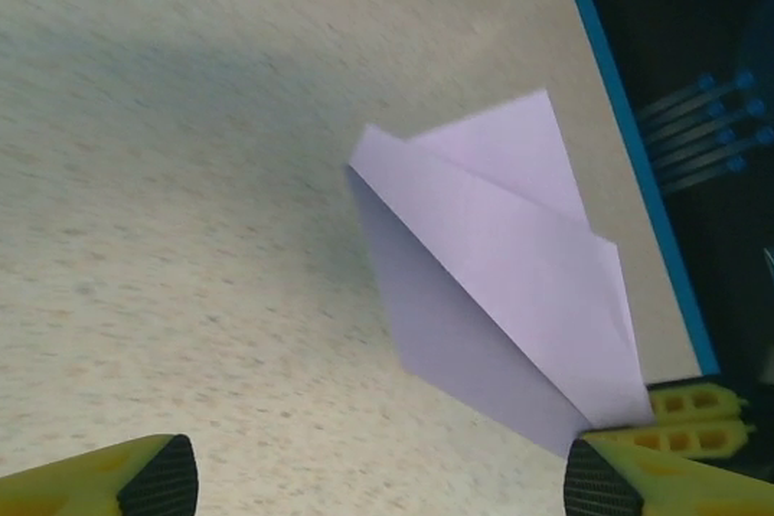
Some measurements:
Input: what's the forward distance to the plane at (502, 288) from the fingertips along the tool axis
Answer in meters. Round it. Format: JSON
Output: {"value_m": 0.12}
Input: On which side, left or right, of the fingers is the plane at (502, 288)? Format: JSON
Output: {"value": "right"}
